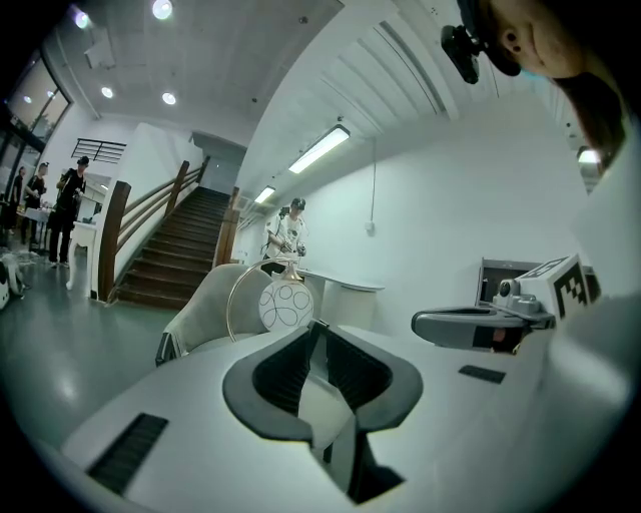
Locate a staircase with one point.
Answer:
(169, 254)

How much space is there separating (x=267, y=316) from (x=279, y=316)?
1.14 inches

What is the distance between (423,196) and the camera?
1145 mm

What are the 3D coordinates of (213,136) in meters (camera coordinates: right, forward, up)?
(-3.571, 3.737, 3.949)

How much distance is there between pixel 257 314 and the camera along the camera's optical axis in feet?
1.824

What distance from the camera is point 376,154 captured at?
1638 millimetres

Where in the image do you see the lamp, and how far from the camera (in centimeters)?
(286,307), 29.6 centimeters

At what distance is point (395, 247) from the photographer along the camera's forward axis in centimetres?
131.0

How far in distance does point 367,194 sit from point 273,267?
1.352 meters

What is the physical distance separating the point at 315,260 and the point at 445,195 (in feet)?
5.703

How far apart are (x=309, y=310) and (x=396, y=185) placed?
155.8 cm

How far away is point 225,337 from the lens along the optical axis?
0.461 metres

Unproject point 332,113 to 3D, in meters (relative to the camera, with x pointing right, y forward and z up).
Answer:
(0.148, 1.410, 1.651)

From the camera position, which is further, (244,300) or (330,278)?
(330,278)

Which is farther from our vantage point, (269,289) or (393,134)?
(393,134)

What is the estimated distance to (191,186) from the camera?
10.529 feet

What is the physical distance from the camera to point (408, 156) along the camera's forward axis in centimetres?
128.7

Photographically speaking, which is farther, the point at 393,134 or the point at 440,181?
the point at 393,134

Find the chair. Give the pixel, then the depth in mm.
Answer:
(203, 307), 403 mm

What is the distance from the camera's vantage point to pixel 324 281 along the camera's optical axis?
1.668 meters
